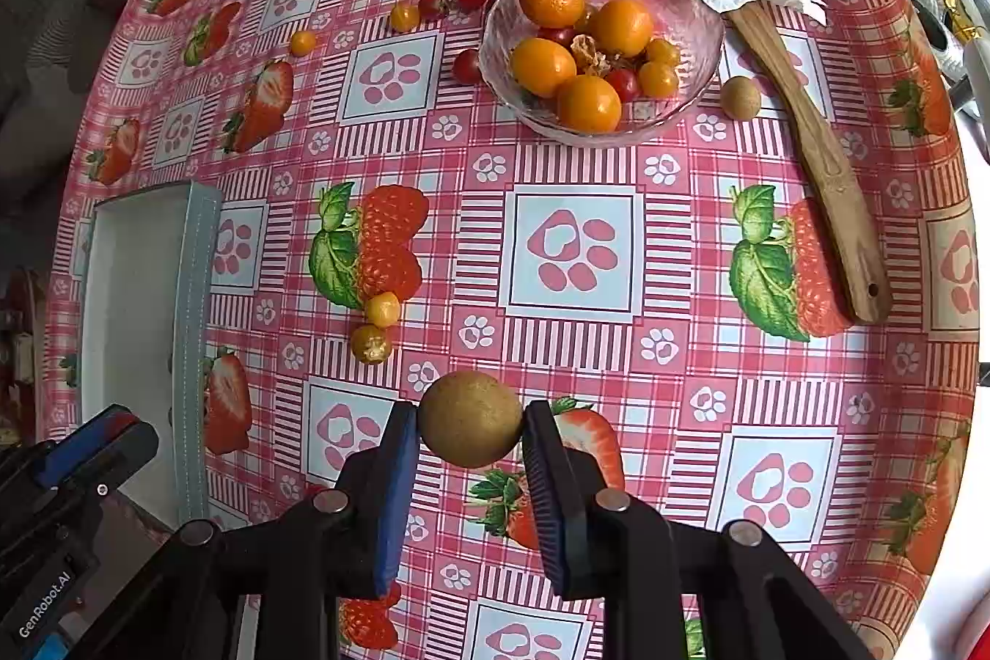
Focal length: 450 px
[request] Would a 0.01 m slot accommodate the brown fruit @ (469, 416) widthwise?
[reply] no
